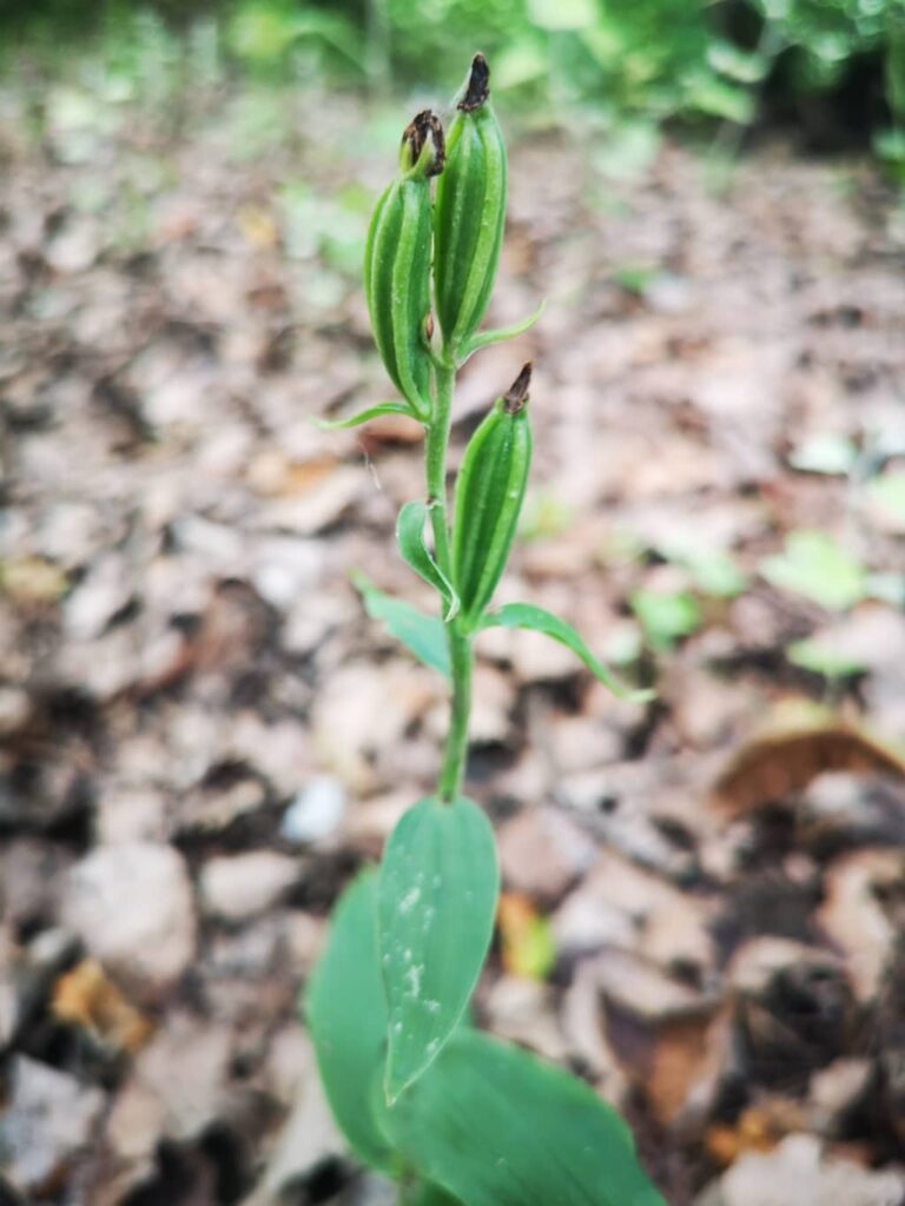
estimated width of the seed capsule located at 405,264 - 0.6 cm
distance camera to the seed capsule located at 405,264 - 10.9 cm
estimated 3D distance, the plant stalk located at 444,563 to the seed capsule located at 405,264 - 3.5 cm
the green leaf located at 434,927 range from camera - 12.7 cm
